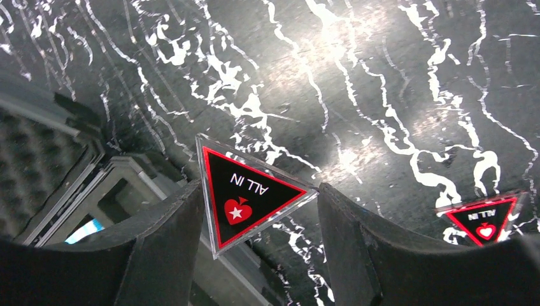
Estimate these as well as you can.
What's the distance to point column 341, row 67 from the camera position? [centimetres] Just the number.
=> 23.7
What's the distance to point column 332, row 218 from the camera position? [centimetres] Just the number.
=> 11.5
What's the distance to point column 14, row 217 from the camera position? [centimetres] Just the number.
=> 25.4
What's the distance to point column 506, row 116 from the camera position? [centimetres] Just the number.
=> 22.5
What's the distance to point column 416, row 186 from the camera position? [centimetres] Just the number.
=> 24.7
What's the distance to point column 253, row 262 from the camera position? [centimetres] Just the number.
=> 25.7
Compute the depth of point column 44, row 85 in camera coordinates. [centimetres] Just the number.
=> 28.3
